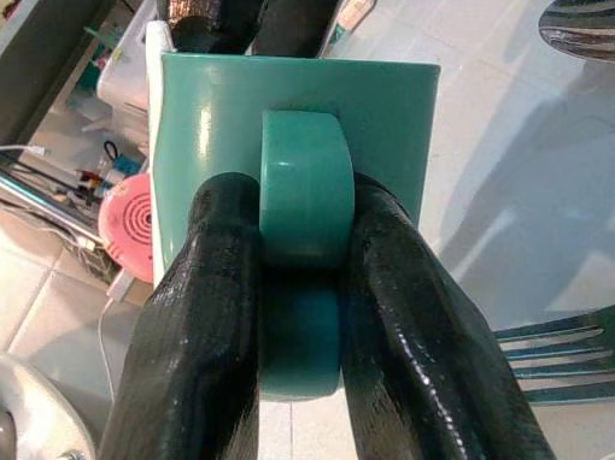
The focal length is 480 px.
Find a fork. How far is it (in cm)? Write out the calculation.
Pixel: (605, 336)
Opposite edges: (570, 317), (590, 400)
Size in pixels = √((590 − 570)² + (400 − 317)²) = 85 px
Physical size ≈ 2.0 cm
Distance = focal length × physical size ÷ size in pixels = 480 × 2.0 ÷ 85 = 11.3 cm
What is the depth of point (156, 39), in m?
0.108
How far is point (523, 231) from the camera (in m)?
0.164
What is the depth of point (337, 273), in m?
0.077
